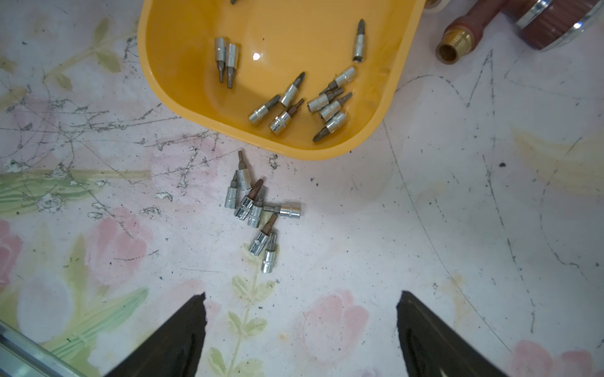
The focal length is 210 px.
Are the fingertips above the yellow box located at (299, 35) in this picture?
no
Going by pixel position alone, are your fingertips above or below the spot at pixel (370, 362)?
above
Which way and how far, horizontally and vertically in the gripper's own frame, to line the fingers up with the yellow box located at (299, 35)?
left: 0.002 m and up: 0.114 m
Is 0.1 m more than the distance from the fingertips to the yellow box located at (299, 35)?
no
